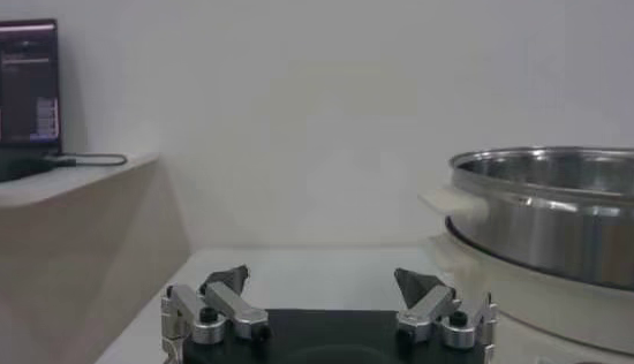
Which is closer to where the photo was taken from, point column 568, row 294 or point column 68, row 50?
Point column 568, row 294
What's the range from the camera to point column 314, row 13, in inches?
About 27.3 in
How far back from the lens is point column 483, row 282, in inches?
About 15.0 in
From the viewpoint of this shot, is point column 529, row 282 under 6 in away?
No
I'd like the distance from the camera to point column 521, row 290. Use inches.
About 13.8 in
